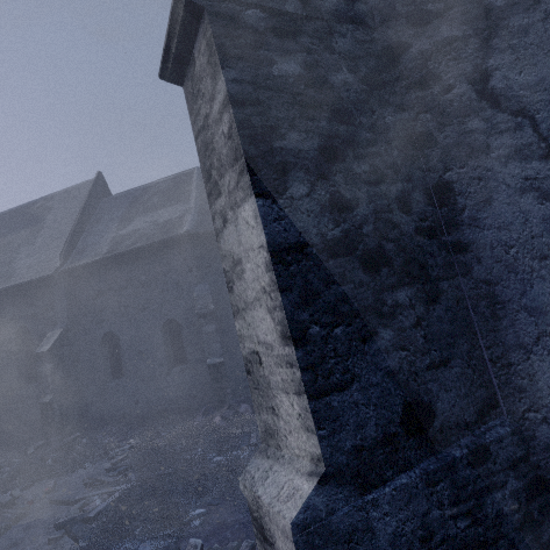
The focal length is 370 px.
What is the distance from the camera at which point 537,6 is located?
90.1 inches

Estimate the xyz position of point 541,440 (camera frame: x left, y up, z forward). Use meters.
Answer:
(-1.37, -0.85, 2.11)

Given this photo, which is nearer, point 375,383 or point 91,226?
point 375,383

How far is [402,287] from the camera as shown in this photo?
6.65 feet

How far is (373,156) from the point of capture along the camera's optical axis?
2.14 m

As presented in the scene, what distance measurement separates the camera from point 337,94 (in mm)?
2141

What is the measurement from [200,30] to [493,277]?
7.03 ft

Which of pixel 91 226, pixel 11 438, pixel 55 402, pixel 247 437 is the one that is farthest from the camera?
pixel 91 226

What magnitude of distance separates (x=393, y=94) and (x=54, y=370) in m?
15.8

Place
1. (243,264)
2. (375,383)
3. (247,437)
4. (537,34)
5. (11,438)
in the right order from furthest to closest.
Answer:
(11,438), (247,437), (537,34), (243,264), (375,383)

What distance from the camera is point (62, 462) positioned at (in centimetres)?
1120

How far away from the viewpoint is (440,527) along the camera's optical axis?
1764 millimetres

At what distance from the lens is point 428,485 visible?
70.3 inches

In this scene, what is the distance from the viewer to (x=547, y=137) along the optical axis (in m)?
2.22

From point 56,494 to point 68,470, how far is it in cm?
168

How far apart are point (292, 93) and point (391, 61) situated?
86cm

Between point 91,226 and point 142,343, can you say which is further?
point 91,226

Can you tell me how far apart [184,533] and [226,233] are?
5.87 m

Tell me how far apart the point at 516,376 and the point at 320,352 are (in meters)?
1.20

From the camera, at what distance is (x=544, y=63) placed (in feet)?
7.40

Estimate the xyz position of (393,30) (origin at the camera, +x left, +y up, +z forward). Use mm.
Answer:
(-753, 1582, 2423)

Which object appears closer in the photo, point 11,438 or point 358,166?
point 358,166

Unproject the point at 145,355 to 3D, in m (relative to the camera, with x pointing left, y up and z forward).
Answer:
(5.33, -3.25, 14.90)
